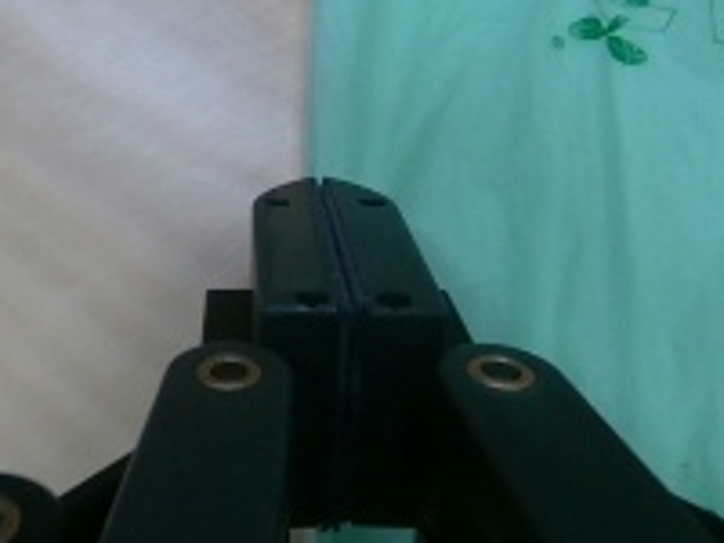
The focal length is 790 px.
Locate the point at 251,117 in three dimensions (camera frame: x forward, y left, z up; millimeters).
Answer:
(121, 17, 24)

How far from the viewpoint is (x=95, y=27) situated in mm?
121

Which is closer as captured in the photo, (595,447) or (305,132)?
(595,447)

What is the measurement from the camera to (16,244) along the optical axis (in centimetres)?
10.9

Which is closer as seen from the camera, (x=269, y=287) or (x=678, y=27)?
(x=269, y=287)

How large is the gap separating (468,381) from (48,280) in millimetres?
64

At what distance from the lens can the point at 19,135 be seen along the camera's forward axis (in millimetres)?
113

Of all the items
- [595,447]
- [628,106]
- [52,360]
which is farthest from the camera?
[628,106]

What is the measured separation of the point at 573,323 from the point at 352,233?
46 millimetres

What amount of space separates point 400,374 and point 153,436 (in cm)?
2.7

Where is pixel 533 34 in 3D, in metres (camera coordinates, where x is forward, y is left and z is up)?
(0.135, -0.028, 0.040)

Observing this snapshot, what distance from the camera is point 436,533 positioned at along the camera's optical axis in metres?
0.079

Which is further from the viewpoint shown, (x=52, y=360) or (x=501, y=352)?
(x=52, y=360)

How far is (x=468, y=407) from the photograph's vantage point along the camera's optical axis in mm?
71

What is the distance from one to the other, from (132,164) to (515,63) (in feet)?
0.213

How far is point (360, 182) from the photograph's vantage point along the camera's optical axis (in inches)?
4.72

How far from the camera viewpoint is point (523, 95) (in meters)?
0.131

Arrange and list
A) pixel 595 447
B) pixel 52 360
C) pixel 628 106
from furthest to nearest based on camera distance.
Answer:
pixel 628 106, pixel 52 360, pixel 595 447

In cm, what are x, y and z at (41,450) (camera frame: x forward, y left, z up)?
(10.2, 4.3, -2.4)

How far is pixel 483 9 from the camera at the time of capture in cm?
13.5

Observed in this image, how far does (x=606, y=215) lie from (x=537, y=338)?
0.023 m

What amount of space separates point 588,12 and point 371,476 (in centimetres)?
9.3

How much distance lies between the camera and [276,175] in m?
0.119
